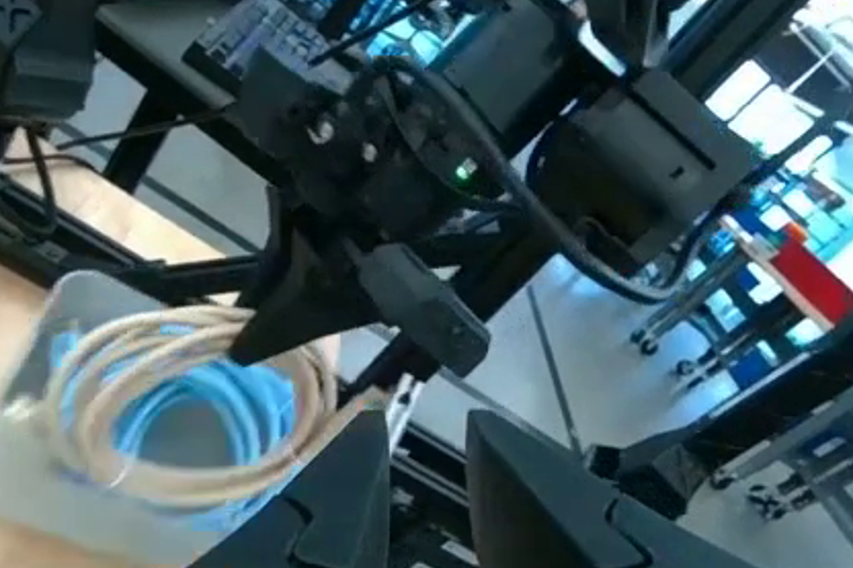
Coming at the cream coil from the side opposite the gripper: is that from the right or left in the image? left
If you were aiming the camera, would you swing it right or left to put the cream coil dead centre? left
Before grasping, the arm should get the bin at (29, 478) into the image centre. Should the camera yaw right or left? left
